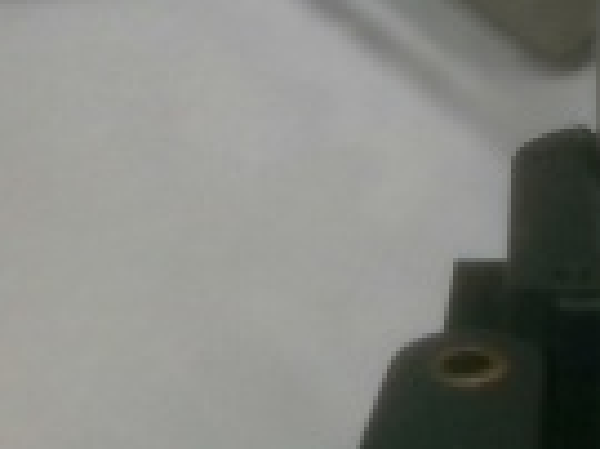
How far is the spot at pixel x=73, y=326 located from the spot at pixel x=286, y=397, in millimeters? Tell me briefly.
About 46mm.

How far is the spot at pixel x=193, y=73 from me, looking through this camera, in millimeters? Tell me briefly.
Approximately 234mm.

I want the one farther from the camera, the spot at pixel x=144, y=135 or the spot at pixel x=482, y=313. Tell me briefly.
Farther: the spot at pixel x=144, y=135

Tell me the distance between the camera and the spot at pixel x=73, y=326. In millimeters, please. Tell me briefly.
The spot at pixel x=73, y=326 sits about 211mm away.

